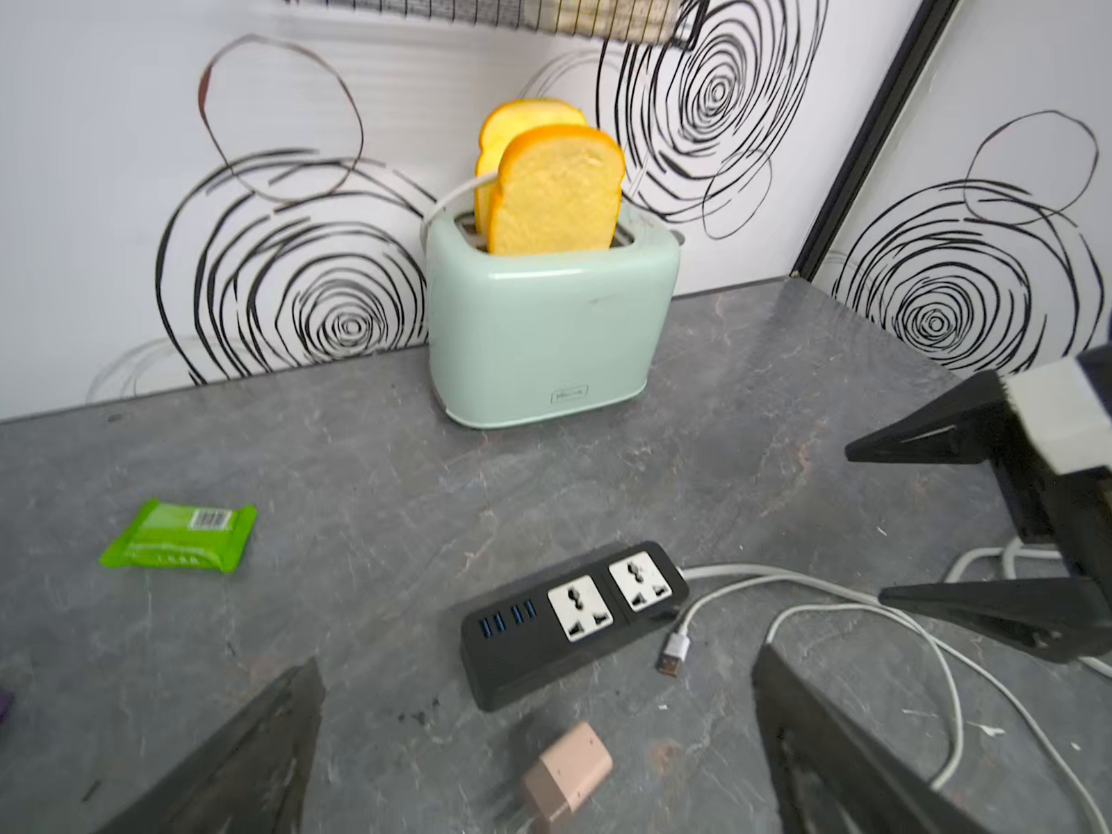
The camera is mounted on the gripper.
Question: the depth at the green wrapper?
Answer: 0.332 m

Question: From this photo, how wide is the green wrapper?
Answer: 0.043 m

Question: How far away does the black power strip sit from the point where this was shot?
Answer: 0.310 m

